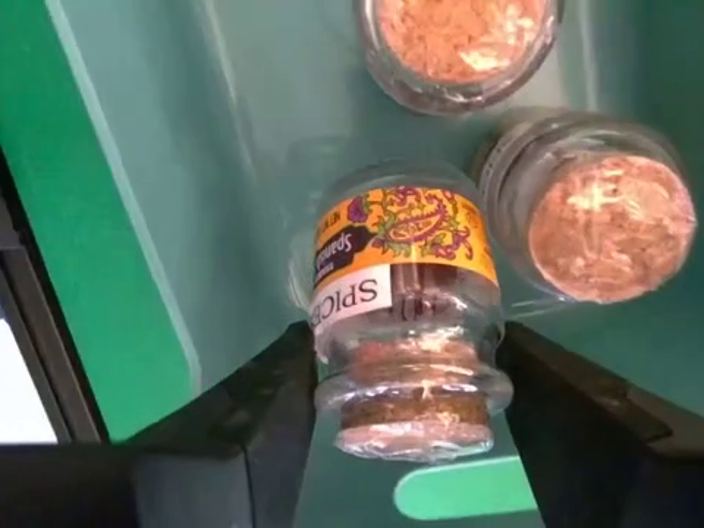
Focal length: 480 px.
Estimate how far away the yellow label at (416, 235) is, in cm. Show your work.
Real size ≈ 3.6 cm
Edges: (316, 240), (484, 233)
Size in the image = √((484 − 316)² + (240 − 233)²) = 168 px
Depth = focal length × real size ÷ size in the image = 480 × 3.6 ÷ 168 = 10.3 cm
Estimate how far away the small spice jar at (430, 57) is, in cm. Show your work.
Real size ≈ 3.2 cm
Edges: (365, 57), (544, 57)
Size in the image = 544 − 365 = 179 px
Depth = focal length × real size ÷ size in the image = 480 × 3.2 ÷ 179 = 8.6 cm
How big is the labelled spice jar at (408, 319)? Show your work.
Real size ≈ 6.2 cm
Edges: (400, 162), (417, 461)
Size in the image = √((417 − 400)² + (461 − 162)²) = 299 px
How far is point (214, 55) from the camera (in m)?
0.138
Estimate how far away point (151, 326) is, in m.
0.179
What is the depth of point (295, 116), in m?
0.144
